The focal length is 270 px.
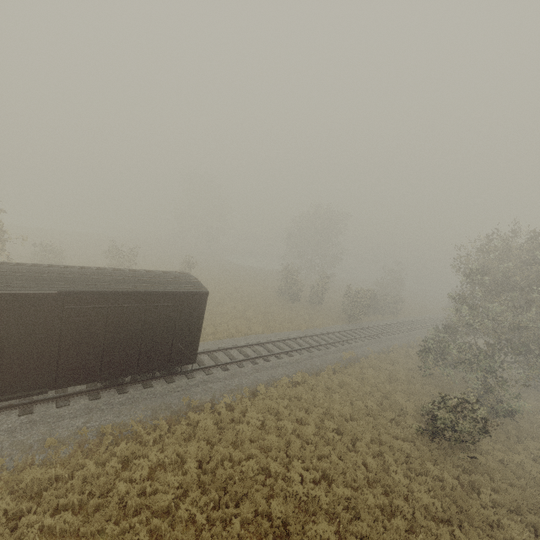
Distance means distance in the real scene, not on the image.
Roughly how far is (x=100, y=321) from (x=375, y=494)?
1195 cm

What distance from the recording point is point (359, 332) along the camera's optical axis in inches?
1053

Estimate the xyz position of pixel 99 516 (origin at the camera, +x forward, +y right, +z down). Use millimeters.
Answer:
(7336, -4619, 6706)

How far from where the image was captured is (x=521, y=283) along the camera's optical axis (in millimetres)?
15961

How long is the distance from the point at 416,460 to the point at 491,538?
9.69 feet

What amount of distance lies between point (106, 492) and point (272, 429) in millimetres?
6257

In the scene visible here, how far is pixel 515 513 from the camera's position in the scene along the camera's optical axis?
413 inches

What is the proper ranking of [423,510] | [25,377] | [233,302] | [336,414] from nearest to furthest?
[25,377], [423,510], [336,414], [233,302]

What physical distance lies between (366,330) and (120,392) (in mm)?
23148

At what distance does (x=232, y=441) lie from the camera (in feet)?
36.9

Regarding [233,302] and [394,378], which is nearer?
[394,378]

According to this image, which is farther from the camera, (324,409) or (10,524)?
(324,409)

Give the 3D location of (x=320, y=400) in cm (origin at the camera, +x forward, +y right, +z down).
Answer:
(1509, 281, 728)

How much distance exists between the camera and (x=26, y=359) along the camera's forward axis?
875 cm

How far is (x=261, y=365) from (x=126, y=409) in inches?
301

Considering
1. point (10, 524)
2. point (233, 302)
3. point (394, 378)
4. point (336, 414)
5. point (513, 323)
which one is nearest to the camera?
point (10, 524)

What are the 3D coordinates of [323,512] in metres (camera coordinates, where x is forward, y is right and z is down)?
(8.84, 1.75, 7.94)

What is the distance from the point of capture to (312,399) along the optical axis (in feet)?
49.5

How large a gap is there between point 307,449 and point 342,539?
287 cm

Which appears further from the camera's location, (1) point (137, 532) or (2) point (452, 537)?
(2) point (452, 537)
